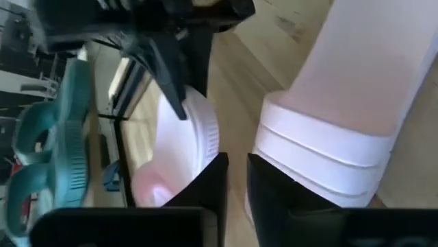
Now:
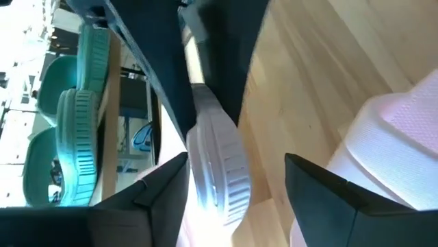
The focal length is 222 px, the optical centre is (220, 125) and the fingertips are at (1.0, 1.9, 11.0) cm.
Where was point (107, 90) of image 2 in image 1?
[87, 122]
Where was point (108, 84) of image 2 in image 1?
[87, 120]
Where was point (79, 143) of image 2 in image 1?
[74, 162]
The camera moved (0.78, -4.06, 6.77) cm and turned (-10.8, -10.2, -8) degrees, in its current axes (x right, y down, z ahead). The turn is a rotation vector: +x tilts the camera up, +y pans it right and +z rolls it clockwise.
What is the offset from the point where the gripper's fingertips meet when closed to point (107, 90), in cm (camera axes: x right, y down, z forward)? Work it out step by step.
Same point in image 1: (87, 122)
Lens distortion: small
With the camera's turn undone = (87, 122) rotated by (10.8, 10.2, 8) degrees = (138, 67)
Parallax in x = 138 - 107 = 31 px
Pixels from centre = 138 - 220 = -82 px
Depth = (focal length * move right - pixels from centre * move ahead) / parallax = (222 * 0.78 - (-82) * 6.77) / 31 = (173.16 - (-555.14)) / 31 = 728.3 / 31 = 23.5 cm
Right of the camera ~ -12.1 cm
Down from the camera ~ -3.8 cm
Offset = (right, down, depth) - fingertips = (-12.1, -3.8, 23.5) - (1.0, 1.9, 11.0) = (-13.1, -5.7, 12.5) cm
Between the fingers? no
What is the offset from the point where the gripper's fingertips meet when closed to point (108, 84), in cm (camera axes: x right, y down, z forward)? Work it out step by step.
Same point in image 1: (87, 120)
Lens distortion: small
With the camera's turn undone = (87, 120) rotated by (10.8, 10.2, 8) degrees = (138, 65)
Parallax in x = 138 - 108 = 30 px
Pixels from centre = 138 - 220 = -82 px
Depth = (focal length * move right - pixels from centre * move ahead) / parallax = (222 * 0.78 - (-82) * 6.77) / 30 = (173.16 - (-555.14)) / 30 = 728.3 / 30 = 24.3 cm
Right of the camera = (x - centre x) * depth / focal length = (108 - 220) * 24.3 / 222 = -12.3 cm
Down from the camera = (y - centre y) * depth / focal length = (84 - 125) * 24.3 / 222 = -4.5 cm
Offset = (right, down, depth) - fingertips = (-12.3, -4.5, 24.3) - (1.0, 1.9, 11.0) = (-13.3, -6.4, 13.3) cm
Between the fingers? no
